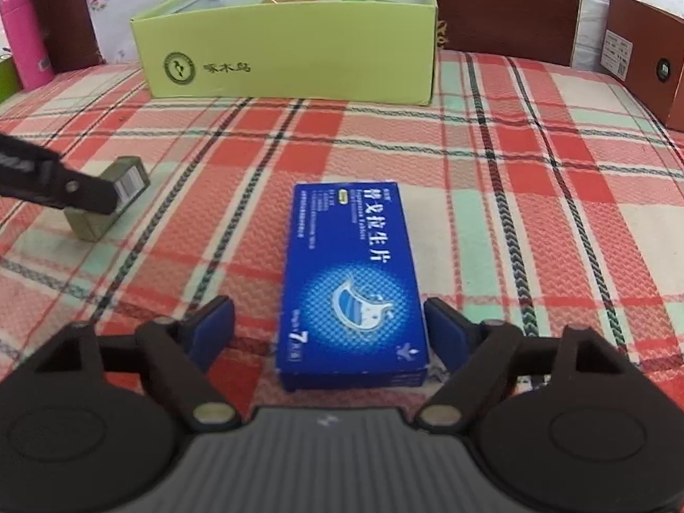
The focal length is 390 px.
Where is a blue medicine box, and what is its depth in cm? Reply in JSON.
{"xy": [350, 320], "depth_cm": 12.9}
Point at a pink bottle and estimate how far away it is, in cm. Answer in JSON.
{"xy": [26, 15], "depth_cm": 42.6}
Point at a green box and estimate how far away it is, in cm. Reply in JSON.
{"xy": [214, 41], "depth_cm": 30.2}
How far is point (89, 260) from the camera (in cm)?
19.2
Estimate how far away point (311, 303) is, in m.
0.135
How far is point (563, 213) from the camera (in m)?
0.204
